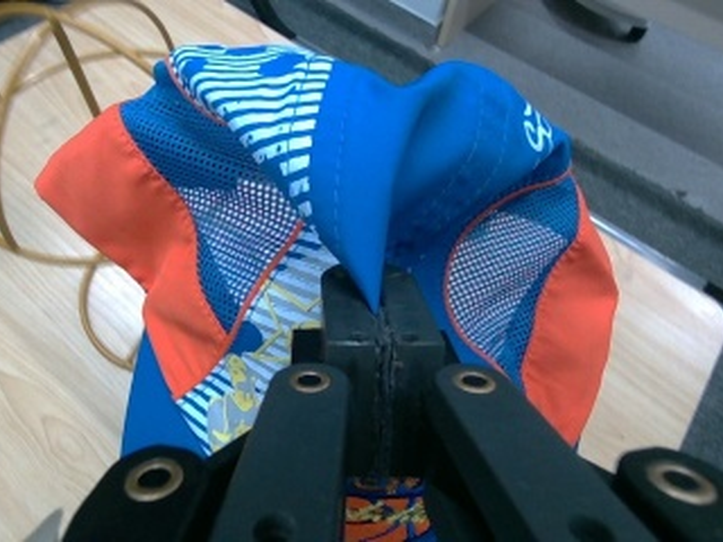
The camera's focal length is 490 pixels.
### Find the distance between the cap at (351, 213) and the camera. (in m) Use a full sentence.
The camera's distance to the cap at (351, 213) comes out to 0.094 metres.

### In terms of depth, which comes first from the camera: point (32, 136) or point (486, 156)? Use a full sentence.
Of the two, point (32, 136) and point (486, 156), the one nearest the camera is point (486, 156).

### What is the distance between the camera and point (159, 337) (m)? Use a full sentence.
The depth of point (159, 337) is 0.137 metres.

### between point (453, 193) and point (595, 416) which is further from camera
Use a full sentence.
Of point (453, 193) and point (595, 416), the one sitting further away is point (595, 416).

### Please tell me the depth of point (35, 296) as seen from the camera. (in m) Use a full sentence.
Point (35, 296) has a depth from the camera of 0.397 metres.

